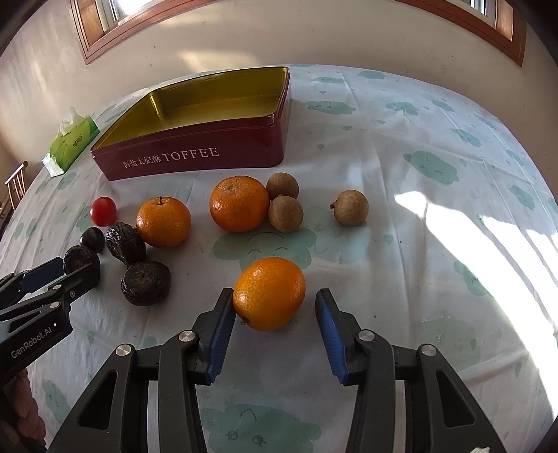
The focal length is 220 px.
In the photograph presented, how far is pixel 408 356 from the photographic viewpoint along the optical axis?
0.06 m

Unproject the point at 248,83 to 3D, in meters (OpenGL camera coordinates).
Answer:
(-0.044, 0.213, -0.275)

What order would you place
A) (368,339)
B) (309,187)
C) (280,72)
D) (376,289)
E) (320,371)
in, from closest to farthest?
(368,339) < (320,371) < (376,289) < (309,187) < (280,72)

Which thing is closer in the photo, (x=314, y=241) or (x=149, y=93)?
(x=314, y=241)

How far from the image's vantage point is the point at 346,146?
204mm

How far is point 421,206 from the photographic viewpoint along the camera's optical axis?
0.519ft

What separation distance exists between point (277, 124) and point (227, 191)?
0.07 metres

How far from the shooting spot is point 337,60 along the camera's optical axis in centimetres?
46.1

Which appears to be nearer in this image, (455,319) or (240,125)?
(455,319)

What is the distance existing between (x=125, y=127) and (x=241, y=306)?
0.31m

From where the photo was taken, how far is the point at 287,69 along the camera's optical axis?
0.810 ft

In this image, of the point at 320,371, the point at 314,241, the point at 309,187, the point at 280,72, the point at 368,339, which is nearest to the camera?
the point at 368,339

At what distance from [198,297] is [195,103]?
31.3 cm

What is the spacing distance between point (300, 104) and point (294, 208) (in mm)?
204

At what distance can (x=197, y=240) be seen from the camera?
0.511 feet

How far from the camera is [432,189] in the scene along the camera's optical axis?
169mm

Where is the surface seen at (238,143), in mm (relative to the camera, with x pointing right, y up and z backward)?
(-33, 69, -173)

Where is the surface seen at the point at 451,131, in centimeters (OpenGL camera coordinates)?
(26.0, 14.7, -23.4)

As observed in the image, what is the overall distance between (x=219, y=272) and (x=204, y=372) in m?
0.09

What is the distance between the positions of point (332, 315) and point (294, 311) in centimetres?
2.4

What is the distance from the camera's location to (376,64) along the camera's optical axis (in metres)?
0.44

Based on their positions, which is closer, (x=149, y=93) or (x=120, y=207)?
(x=120, y=207)

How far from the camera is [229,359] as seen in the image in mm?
107
